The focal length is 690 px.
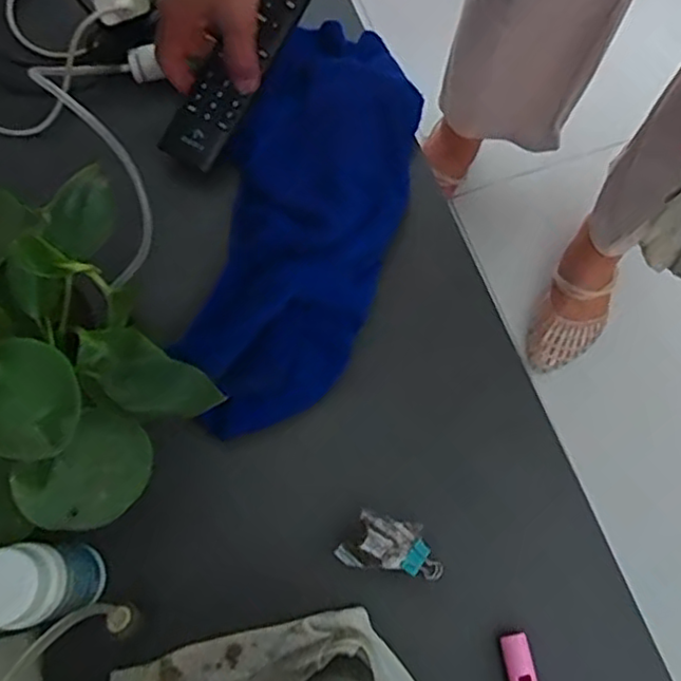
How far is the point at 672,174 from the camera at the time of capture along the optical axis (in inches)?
26.61

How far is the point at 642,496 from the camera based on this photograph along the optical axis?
1.268 metres

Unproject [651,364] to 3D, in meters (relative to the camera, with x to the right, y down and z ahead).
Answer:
(0.671, 0.052, 1.434)

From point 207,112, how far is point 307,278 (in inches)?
6.29

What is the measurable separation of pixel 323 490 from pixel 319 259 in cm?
17.4

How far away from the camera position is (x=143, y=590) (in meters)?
0.465

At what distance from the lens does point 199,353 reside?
0.447 meters

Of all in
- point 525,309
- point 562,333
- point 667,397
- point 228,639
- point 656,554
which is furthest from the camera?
point 667,397

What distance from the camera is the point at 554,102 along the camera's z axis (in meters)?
0.814

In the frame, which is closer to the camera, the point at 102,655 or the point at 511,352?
the point at 102,655

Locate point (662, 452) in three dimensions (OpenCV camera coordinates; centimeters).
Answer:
(63.3, 22.0, 131.6)

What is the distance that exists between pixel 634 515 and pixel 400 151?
39.55 inches

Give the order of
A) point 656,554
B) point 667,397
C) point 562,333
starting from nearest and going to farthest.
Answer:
point 562,333, point 656,554, point 667,397

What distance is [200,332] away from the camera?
0.459 meters

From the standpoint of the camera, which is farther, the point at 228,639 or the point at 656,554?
the point at 656,554

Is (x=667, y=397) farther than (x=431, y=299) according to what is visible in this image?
Yes

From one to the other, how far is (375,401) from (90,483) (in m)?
0.218

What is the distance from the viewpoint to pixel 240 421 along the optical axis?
458 millimetres

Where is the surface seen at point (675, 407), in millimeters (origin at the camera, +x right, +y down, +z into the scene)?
(686, 136, 1365)

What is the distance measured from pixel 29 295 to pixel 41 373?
57 millimetres

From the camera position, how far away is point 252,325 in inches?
17.64

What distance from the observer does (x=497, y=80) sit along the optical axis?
2.442 feet

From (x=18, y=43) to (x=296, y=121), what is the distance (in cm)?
25.8
